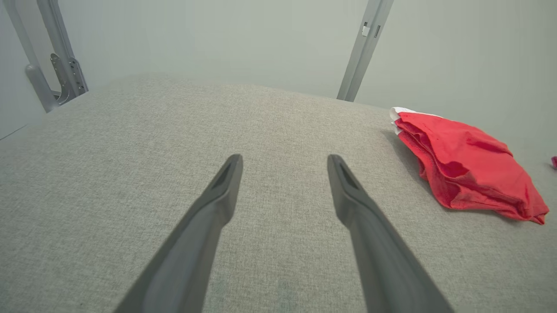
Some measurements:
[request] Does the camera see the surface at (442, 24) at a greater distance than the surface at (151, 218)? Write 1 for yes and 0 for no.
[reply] 1
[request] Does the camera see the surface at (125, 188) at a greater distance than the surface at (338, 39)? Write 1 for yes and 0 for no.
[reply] 0
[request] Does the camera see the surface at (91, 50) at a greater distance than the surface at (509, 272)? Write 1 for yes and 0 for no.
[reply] 1
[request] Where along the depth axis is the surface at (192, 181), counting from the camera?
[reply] 21.6 centimetres
